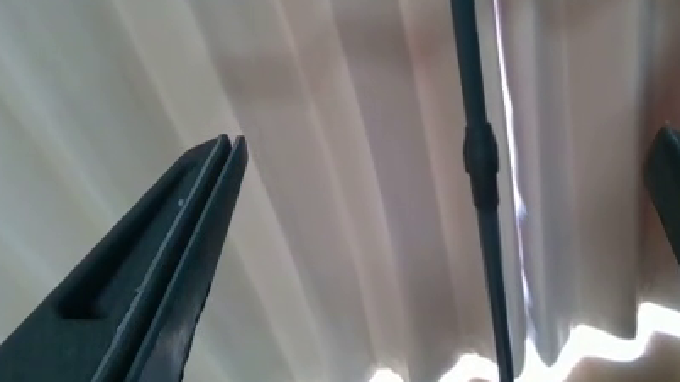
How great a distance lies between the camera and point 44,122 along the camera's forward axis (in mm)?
785

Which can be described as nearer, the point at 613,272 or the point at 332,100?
the point at 332,100

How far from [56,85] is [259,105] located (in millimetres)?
258

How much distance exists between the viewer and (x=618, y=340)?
1.159 metres

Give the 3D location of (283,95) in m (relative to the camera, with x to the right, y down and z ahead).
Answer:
(-0.078, -0.138, 0.798)

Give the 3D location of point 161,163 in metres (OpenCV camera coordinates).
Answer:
(-0.261, -0.043, 0.851)

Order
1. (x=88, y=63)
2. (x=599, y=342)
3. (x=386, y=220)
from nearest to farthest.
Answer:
(x=88, y=63), (x=386, y=220), (x=599, y=342)

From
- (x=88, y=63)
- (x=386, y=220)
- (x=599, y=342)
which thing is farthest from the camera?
(x=599, y=342)

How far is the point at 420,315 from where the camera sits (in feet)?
3.615

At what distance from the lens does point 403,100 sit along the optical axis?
82.1 cm

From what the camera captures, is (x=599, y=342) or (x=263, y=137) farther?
(x=599, y=342)

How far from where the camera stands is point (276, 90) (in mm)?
793

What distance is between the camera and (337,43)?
2.467ft

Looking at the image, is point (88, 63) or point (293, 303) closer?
point (88, 63)

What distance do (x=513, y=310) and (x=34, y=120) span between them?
87.3 cm

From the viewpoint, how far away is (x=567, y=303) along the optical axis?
3.535 feet

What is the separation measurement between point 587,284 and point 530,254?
176 mm

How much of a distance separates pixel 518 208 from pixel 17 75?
75.7cm

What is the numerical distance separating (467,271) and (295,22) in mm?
573

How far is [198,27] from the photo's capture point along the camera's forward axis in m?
0.725

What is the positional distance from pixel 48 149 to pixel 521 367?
0.990m

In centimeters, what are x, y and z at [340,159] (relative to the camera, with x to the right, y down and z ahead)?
(0.4, -5.1, 87.7)

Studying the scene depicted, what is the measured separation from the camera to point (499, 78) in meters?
0.780
